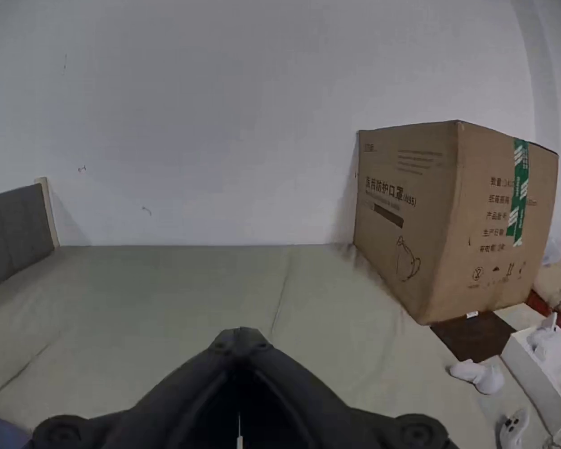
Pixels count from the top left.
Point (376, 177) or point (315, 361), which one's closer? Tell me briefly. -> Closer: point (315, 361)
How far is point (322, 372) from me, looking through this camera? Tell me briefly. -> 44.0 centimetres or so.
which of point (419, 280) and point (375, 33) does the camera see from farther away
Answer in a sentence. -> Point (375, 33) is more distant.
